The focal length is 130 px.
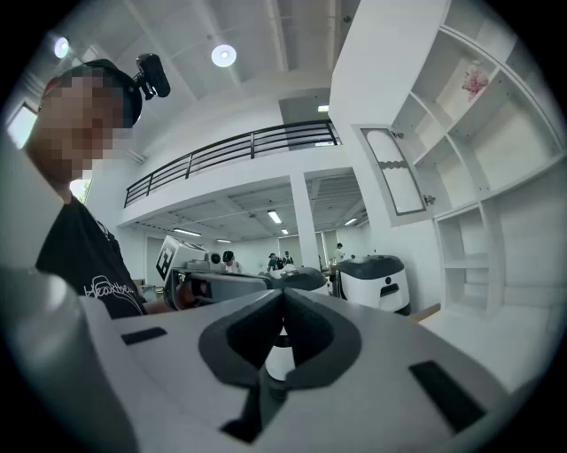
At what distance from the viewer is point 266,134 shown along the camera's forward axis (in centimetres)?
245.1

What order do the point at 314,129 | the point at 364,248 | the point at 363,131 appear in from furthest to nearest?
the point at 364,248, the point at 314,129, the point at 363,131

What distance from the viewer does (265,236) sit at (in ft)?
17.44

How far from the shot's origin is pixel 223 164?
2.45 meters

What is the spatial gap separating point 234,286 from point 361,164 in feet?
6.38

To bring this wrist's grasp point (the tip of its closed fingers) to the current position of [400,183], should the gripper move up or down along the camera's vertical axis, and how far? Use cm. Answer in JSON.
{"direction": "up", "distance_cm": 25.9}

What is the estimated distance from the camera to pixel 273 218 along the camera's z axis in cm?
371.4

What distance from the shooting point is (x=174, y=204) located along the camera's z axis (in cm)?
229.0

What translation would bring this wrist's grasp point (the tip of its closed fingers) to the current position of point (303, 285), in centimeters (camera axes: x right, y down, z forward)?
(14.7, 36.4, 75.2)

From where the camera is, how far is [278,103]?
2.78 meters

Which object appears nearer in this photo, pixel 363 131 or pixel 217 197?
pixel 363 131

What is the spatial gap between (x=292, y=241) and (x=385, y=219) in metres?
4.06

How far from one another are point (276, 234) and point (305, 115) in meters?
4.12

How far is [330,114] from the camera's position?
6.535ft

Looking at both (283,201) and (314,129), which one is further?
(283,201)

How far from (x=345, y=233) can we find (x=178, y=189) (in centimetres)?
586.8

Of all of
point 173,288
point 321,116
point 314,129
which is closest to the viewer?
point 173,288

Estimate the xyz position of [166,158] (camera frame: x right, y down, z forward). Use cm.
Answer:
(-333.1, -187.4, 286.9)

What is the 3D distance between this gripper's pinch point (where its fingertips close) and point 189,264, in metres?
0.13

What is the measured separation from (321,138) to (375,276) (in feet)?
8.20

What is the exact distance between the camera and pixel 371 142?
0.60 m

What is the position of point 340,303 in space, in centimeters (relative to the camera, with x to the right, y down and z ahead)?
(3.7, 5.1, 7.5)

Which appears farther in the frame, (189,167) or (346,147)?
(189,167)

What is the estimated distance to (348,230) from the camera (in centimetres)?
542.9

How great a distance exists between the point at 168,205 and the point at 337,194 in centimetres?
389.1

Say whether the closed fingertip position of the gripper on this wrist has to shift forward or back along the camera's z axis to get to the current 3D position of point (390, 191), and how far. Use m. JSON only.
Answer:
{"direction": "forward", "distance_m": 0.428}

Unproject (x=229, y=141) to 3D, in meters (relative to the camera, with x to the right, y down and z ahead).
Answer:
(-1.170, -1.814, 2.525)
